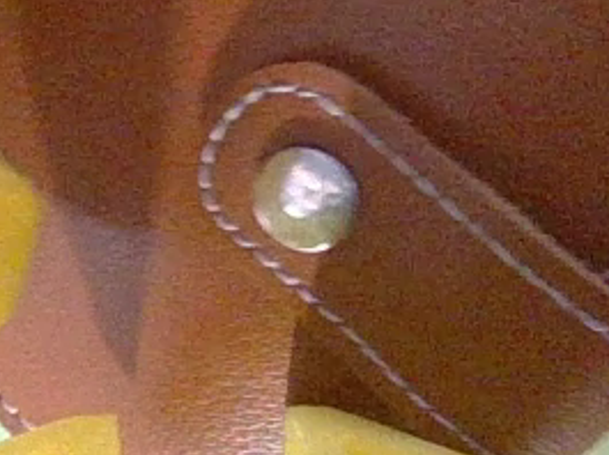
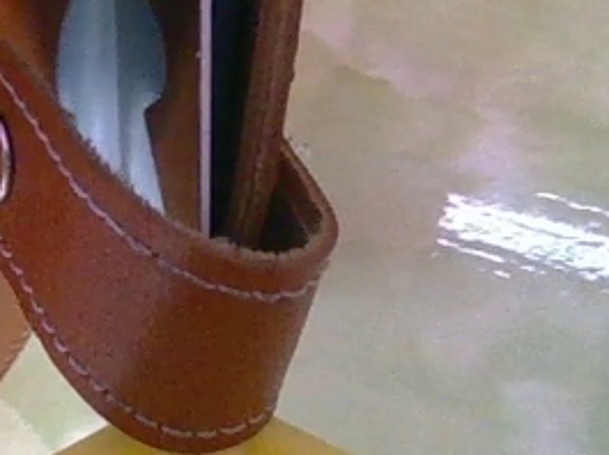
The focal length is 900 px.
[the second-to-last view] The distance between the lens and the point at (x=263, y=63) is 84 millimetres.
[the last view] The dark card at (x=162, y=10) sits 103 millimetres from the camera.
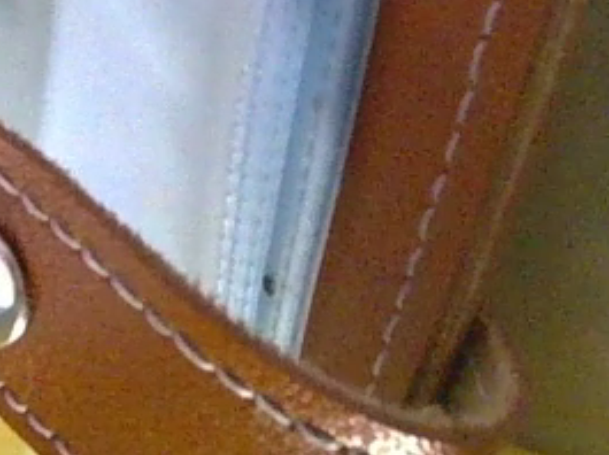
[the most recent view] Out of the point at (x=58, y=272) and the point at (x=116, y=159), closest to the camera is the point at (x=58, y=272).
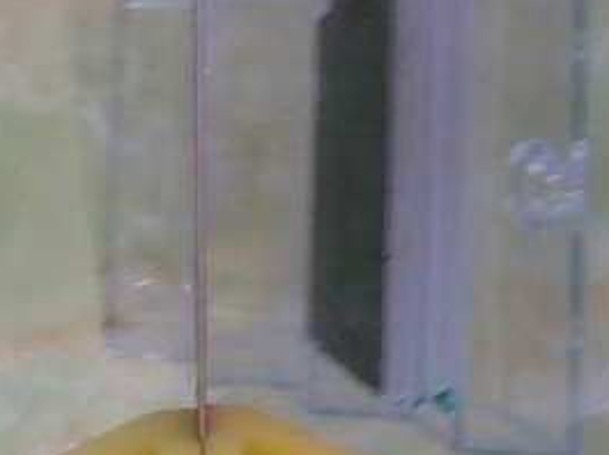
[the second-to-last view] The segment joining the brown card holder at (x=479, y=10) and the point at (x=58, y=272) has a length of 33 millimetres.
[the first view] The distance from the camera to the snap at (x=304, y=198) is 82 millimetres.
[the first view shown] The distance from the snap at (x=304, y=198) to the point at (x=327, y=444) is 22 millimetres.
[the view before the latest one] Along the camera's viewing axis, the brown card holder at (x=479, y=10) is 58 millimetres out.
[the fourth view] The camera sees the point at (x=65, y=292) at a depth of 266 millimetres.
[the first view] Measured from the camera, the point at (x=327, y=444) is 84 millimetres away.
